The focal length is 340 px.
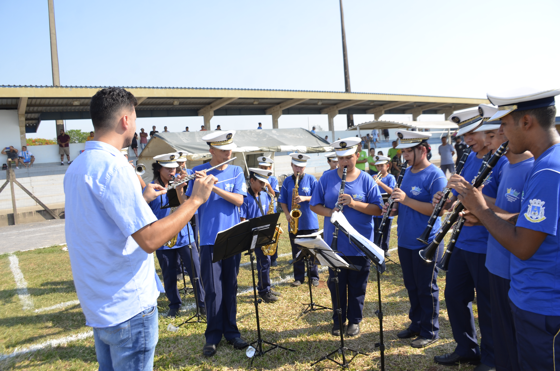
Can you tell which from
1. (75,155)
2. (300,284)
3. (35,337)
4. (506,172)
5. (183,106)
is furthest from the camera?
(183,106)

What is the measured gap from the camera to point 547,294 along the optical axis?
196 cm

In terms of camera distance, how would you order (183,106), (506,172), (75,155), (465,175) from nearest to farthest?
(506,172), (465,175), (75,155), (183,106)

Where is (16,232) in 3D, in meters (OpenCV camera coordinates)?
(-9.19, 1.65, 11.78)

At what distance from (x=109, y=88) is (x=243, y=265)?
572 centimetres

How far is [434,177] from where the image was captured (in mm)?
3857

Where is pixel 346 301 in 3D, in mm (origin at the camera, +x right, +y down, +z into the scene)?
(850, 1479, 4305)

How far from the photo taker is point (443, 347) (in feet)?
12.5

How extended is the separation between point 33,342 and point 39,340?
0.07 m

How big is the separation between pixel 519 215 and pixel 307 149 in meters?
13.0

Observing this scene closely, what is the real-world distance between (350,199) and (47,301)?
5.52m

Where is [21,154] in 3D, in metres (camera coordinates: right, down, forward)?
(-12.38, -1.46, 16.20)

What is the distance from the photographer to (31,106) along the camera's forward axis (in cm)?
1747

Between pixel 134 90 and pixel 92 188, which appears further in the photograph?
pixel 134 90

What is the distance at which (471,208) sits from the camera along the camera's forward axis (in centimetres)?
228

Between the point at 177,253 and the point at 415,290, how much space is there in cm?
343

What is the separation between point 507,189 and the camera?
8.55 feet

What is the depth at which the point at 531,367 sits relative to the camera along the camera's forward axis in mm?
2039

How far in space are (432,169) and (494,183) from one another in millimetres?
778

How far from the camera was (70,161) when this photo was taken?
17031 mm

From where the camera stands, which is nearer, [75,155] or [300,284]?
[300,284]

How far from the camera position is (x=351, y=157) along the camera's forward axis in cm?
422

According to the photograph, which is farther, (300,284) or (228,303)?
(300,284)
